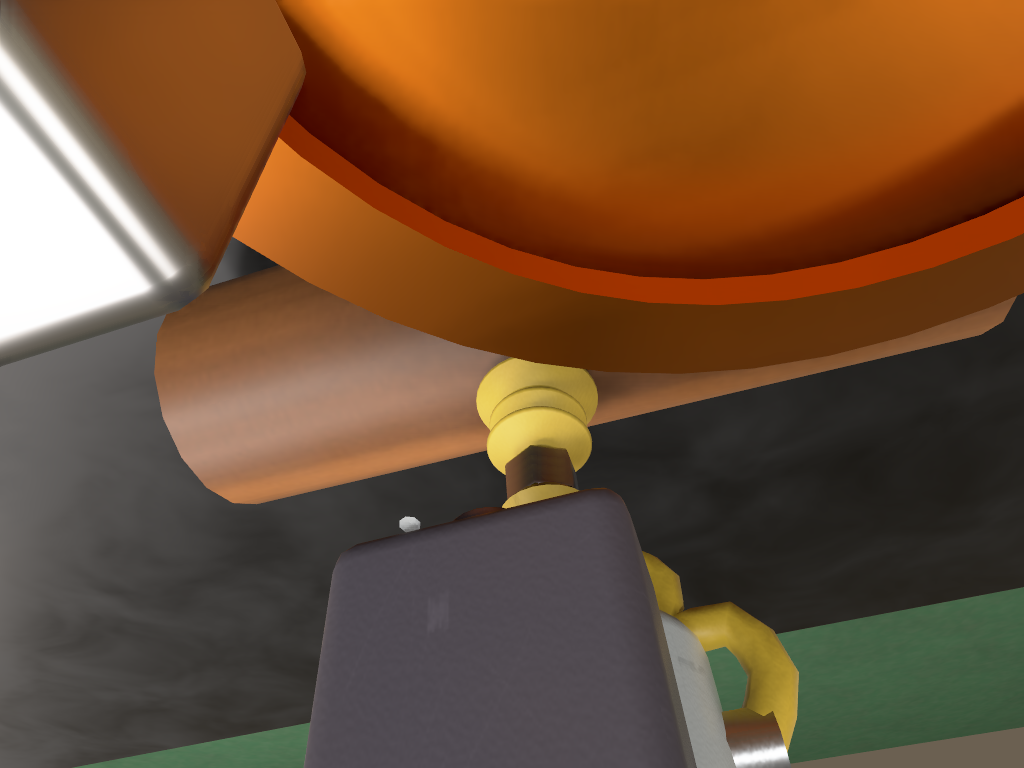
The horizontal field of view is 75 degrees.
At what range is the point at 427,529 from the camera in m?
0.069

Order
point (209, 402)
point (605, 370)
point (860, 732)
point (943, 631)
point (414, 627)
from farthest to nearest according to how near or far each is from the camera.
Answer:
1. point (860, 732)
2. point (943, 631)
3. point (209, 402)
4. point (605, 370)
5. point (414, 627)

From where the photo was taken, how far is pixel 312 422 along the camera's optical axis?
0.140 m

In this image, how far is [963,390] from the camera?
227 millimetres

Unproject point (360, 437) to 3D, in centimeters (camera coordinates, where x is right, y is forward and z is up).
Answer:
(-3.2, 14.3, -1.1)

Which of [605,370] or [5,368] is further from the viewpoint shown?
[5,368]

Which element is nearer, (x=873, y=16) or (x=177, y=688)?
(x=873, y=16)

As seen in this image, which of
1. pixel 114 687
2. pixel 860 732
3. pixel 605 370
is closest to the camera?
pixel 605 370

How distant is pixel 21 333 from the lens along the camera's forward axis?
0.083 ft

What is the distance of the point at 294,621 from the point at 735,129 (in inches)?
11.82

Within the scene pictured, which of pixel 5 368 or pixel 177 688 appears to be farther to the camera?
pixel 177 688

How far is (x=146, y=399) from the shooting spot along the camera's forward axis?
0.681 ft

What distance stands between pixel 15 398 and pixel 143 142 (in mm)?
229

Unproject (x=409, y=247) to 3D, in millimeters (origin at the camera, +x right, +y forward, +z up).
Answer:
(-10, 68, 14)

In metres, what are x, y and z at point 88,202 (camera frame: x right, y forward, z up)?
(-0.014, 0.022, 0.006)

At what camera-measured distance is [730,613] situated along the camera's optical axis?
9.1 cm

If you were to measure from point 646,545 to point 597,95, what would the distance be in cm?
23.9

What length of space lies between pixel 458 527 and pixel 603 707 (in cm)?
2.3

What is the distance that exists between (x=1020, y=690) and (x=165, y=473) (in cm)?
363.1

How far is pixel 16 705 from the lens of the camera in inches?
13.89

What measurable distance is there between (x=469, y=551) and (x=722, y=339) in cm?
4.0

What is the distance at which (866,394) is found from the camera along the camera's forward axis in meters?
0.225

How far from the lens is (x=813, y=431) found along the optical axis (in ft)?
0.777
